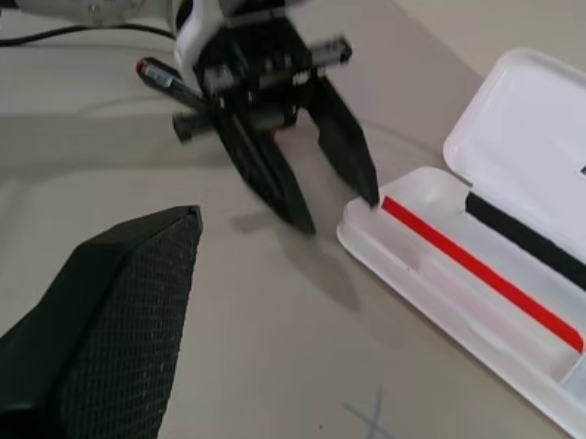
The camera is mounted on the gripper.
estimated 3D distance, the red marker near (162, 75) to point (574, 204):
29 centimetres.
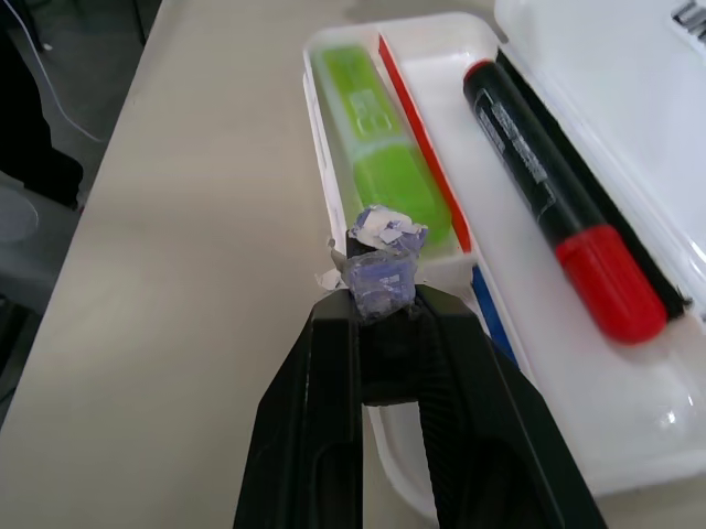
estimated 3D distance, the small grey stub near (380, 271) to the green marker near (380, 165):
7 centimetres.
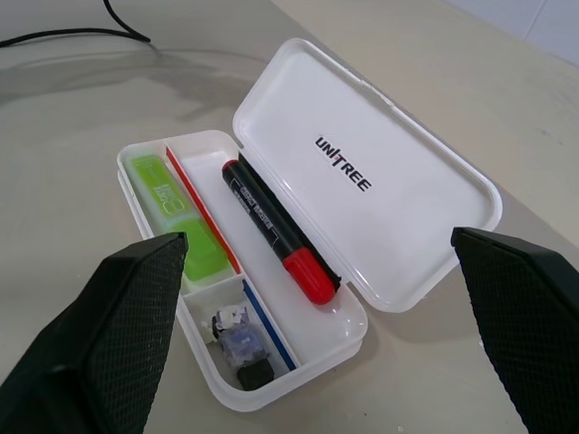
estimated 3D distance, the red marker near (275, 228) to the lid near (373, 169):
7 centimetres.
